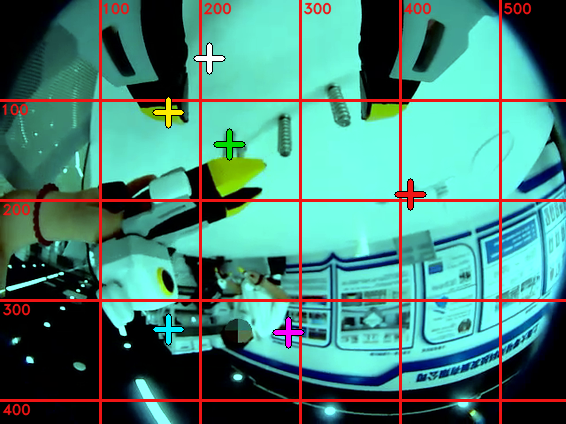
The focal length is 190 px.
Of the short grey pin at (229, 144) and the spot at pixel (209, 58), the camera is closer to the spot at pixel (209, 58).
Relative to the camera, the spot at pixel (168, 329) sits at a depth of 179 cm.
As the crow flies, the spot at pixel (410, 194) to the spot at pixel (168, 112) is 52 cm.
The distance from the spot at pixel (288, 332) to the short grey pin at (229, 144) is 272 cm.
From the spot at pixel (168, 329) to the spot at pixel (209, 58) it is 282 cm.
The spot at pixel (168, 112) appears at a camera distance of 8 cm.
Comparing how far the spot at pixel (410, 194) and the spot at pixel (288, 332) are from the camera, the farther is the spot at pixel (288, 332).
